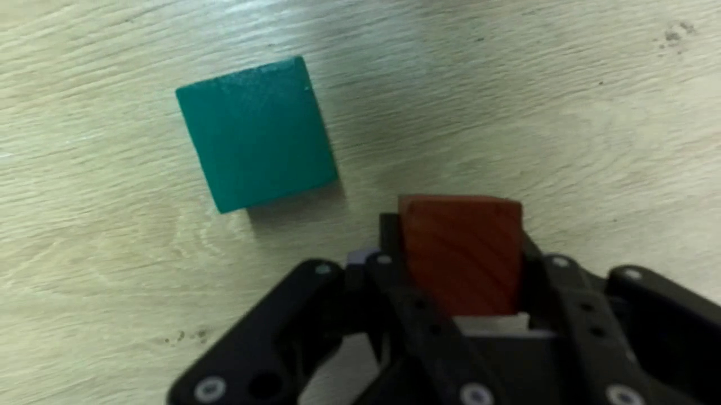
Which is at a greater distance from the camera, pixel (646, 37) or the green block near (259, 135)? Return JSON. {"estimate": "pixel (646, 37)"}
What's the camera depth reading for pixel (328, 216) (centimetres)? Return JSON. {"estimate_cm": 21.8}
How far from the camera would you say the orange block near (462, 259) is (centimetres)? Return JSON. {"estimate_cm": 13.8}
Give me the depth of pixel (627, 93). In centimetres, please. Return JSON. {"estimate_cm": 23.0}
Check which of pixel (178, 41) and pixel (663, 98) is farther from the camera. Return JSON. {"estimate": "pixel (663, 98)"}
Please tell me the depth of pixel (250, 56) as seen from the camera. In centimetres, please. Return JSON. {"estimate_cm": 19.9}
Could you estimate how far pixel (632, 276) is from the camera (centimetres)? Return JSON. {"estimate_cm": 11.6}
